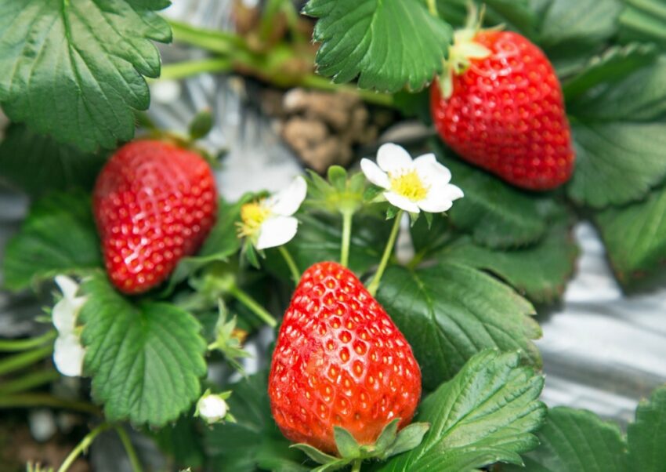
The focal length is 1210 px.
- In the real world, how long is the green calyx at [367, 451]?
- 3.2 cm
- Planning a pinch grasp: is the green leaf at [457, 317] narrower than the 3 cm finger gap? Reply YES or NO.
- NO
- Estimate the distance between the camera and the thin green stalk at [385, 255].
- 31.2 cm
- What's the actual width across the ripe red strawberry at [340, 362]?
- 3.4 cm
- Grasp planning: width of the thin green stalk at [385, 255]?
- 0.2 cm
- depth of the green calyx at [367, 451]
- 28.5 cm
